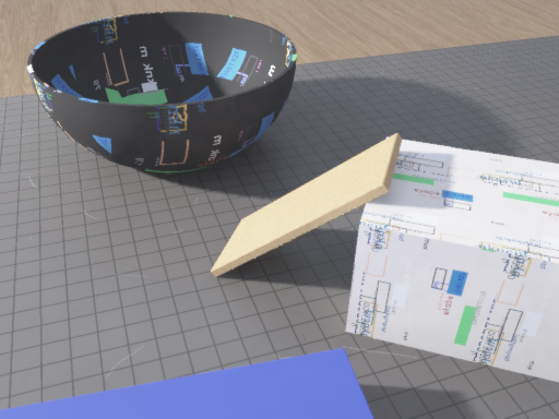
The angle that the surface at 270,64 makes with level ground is 72 degrees.
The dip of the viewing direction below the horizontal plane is 36 degrees.
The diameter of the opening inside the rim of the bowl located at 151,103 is 18 cm.
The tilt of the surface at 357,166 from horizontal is 41 degrees.
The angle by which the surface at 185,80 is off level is 47 degrees.
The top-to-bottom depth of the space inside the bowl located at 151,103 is 7 cm.
